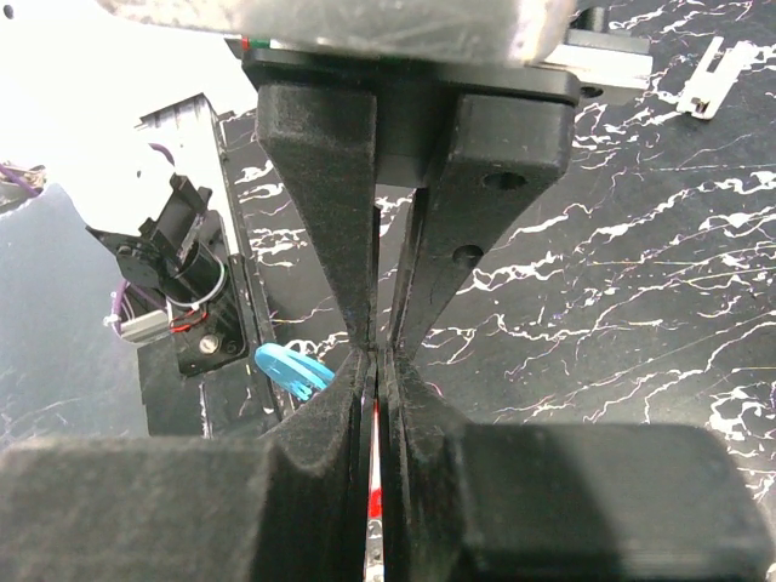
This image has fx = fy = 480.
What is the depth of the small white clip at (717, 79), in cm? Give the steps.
Real size ≈ 4.0 cm
Edge pixels: (697, 66), (730, 87)
Size in pixels = √((730 − 697)² + (87 − 66)²) = 39 px
Depth = focal length × real size ÷ size in pixels = 480 × 4.0 ÷ 39 = 49.2 cm
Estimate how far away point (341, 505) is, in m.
0.068
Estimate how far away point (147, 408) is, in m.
0.451
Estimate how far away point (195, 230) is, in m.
0.415
